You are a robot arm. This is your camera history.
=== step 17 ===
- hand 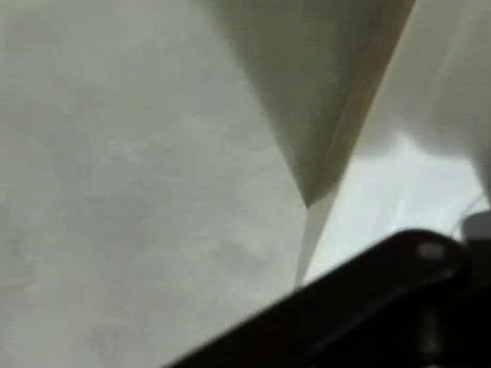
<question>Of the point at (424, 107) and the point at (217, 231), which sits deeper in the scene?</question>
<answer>the point at (217, 231)</answer>
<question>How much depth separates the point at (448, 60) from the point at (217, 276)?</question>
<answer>about 20.7 centimeters</answer>
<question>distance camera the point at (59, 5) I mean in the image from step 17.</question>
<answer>about 33.9 centimeters</answer>
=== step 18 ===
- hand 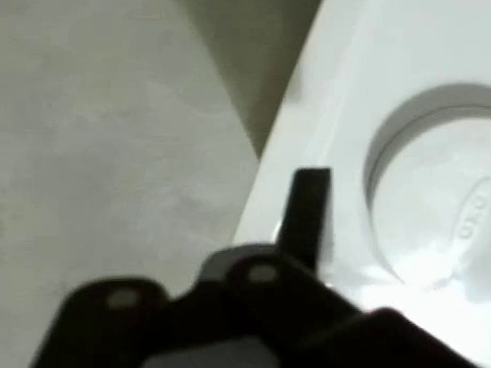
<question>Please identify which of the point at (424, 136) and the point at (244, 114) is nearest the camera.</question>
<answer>the point at (424, 136)</answer>
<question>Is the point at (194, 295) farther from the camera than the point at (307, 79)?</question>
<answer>no</answer>
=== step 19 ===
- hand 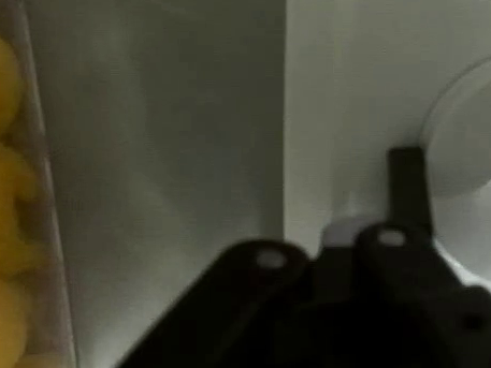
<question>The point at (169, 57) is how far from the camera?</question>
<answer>about 22.0 centimeters</answer>
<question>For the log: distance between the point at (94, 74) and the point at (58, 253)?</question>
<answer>about 5.0 centimeters</answer>
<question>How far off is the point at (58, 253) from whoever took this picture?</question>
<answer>about 23.4 centimeters</answer>
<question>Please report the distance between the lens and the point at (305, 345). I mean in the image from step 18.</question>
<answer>about 9.7 centimeters</answer>
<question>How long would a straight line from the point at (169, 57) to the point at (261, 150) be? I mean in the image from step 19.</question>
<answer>about 3.6 centimeters</answer>
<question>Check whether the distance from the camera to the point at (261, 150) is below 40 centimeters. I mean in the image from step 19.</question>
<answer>yes</answer>
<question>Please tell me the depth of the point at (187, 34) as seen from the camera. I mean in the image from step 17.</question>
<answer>about 33.5 centimeters</answer>
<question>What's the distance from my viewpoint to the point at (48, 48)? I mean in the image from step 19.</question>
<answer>about 22.6 centimeters</answer>
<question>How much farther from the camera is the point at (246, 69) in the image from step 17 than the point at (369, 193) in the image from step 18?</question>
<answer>13.5 centimeters</answer>
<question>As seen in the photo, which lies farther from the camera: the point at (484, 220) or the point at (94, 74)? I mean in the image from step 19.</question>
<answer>the point at (94, 74)</answer>
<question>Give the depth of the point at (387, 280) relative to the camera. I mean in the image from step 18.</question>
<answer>about 21.0 centimeters</answer>
